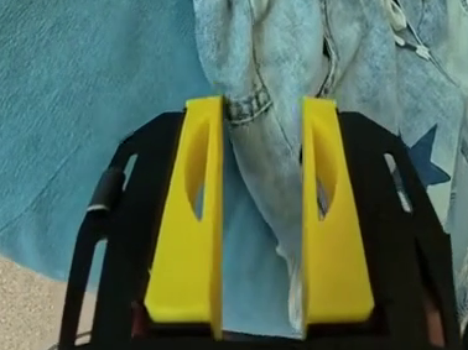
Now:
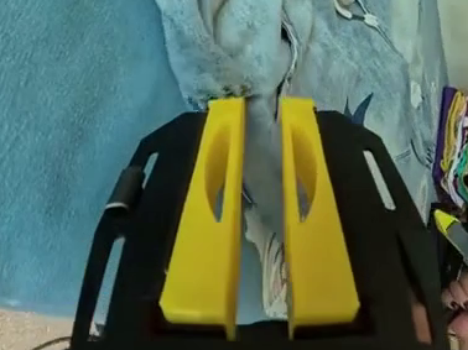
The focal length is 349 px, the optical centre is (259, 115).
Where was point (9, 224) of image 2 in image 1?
[67, 210]
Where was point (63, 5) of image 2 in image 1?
[124, 42]
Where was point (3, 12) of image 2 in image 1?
[74, 48]
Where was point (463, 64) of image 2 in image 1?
out of view
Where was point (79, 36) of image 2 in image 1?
[136, 67]
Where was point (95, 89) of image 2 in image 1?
[147, 111]
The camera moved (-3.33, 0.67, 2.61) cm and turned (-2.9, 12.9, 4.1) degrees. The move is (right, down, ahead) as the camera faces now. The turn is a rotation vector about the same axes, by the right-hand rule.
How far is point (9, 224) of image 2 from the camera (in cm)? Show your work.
In image 1: (67, 210)
Lens distortion: too large to triangulate
Depth ≈ 13.3 cm
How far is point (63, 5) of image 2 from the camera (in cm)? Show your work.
In image 1: (124, 42)
Lens distortion: too large to triangulate
Depth ≈ 14.8 cm
